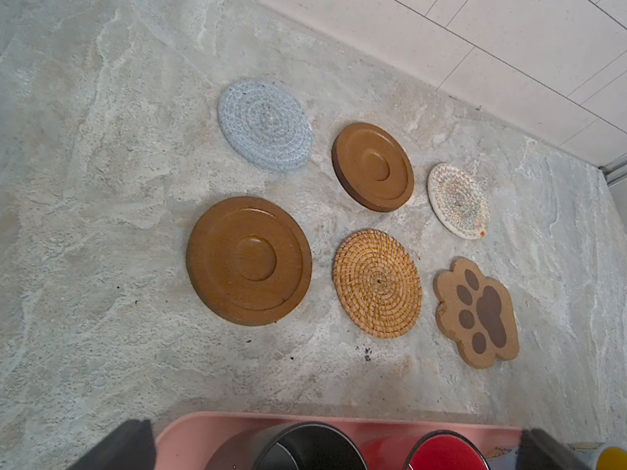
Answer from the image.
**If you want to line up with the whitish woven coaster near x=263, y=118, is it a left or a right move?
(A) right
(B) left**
(B) left

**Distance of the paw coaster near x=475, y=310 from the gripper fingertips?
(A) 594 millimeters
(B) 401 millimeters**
(B) 401 millimeters

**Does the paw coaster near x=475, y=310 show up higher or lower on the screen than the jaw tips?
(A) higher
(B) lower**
(A) higher

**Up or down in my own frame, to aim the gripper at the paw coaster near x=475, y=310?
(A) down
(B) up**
(A) down

